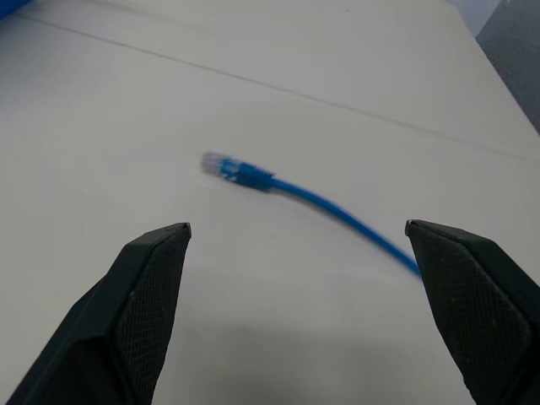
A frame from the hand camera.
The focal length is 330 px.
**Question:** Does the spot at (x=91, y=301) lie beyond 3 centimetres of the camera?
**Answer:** Yes.

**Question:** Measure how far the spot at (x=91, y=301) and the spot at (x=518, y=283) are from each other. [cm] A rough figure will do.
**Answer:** Approximately 8 centimetres.

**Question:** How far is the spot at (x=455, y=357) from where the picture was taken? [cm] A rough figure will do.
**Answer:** Approximately 8 centimetres.

